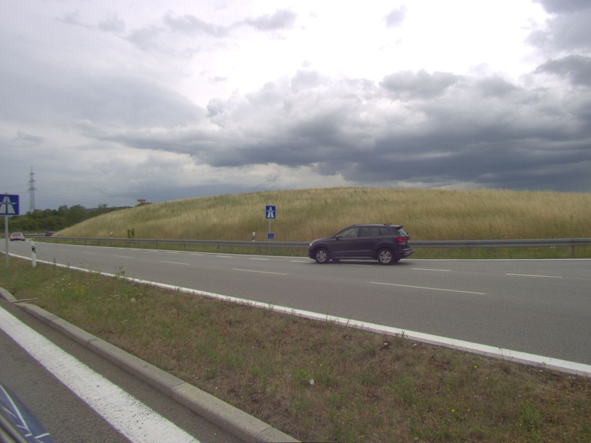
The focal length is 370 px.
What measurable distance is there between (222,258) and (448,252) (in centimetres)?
1160

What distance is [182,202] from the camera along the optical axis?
214ft

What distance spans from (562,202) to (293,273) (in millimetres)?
25780

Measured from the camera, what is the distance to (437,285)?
8.81 m

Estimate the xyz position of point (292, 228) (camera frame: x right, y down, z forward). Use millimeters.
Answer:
(-262, 564, 30093)

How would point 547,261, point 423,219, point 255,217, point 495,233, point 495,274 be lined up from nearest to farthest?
point 495,274 → point 547,261 → point 495,233 → point 423,219 → point 255,217

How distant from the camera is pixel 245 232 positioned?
32112 millimetres

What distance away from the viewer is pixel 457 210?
27.2 m

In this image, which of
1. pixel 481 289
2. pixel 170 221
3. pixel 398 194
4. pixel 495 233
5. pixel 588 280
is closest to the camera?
pixel 481 289

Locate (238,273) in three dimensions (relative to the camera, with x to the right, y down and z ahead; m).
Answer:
(-1.91, 1.69, 12.42)

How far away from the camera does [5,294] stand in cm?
825

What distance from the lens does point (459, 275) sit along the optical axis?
10.6 m

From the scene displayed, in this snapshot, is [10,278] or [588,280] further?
[10,278]

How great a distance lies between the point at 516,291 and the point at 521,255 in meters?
9.68

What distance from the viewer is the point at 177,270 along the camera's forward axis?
13.5 m

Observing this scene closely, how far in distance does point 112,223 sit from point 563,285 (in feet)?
177

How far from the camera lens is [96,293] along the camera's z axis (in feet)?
29.0

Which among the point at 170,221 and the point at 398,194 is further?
the point at 170,221

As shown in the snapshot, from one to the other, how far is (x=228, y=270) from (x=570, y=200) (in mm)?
28572

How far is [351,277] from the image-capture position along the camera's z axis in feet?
36.0

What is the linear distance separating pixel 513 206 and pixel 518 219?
3.98m

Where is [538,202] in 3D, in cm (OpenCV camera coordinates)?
(1702, -132, 2540)

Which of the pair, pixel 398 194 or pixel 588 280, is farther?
pixel 398 194
